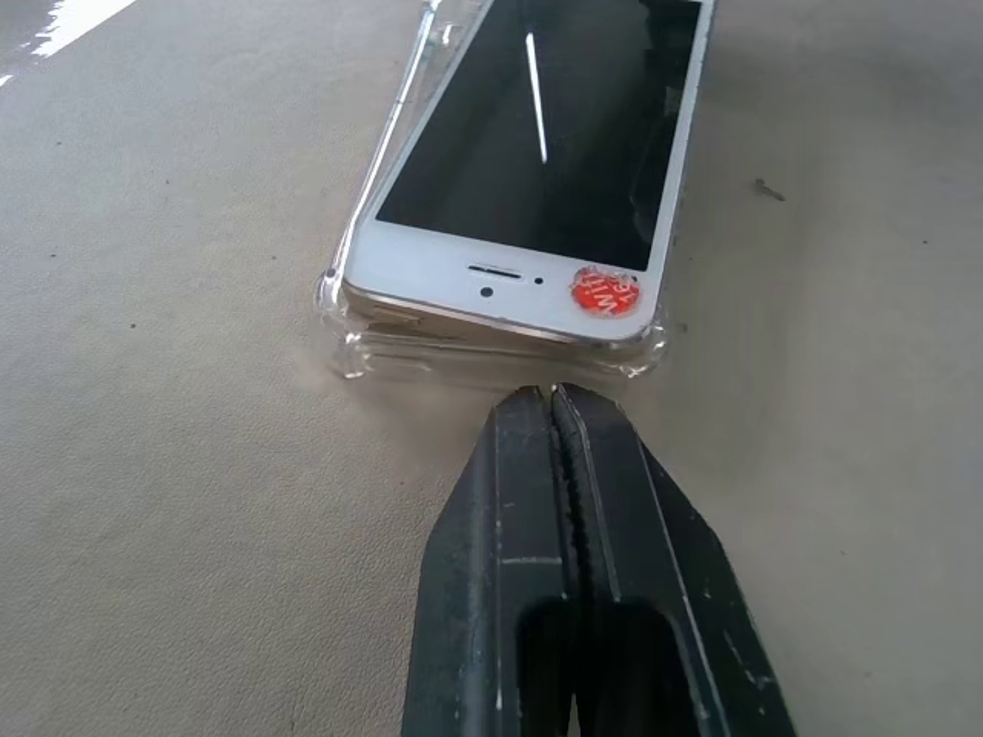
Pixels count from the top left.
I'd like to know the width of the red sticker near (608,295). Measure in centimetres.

1.1 centimetres

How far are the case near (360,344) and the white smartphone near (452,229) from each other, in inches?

roughly 1.0 inches

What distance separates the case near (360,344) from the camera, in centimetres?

The camera is 10.7 centimetres from the case near (360,344).

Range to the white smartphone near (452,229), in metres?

Looks like 0.109 metres.

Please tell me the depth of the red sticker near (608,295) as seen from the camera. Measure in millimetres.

Close to 102 millimetres.

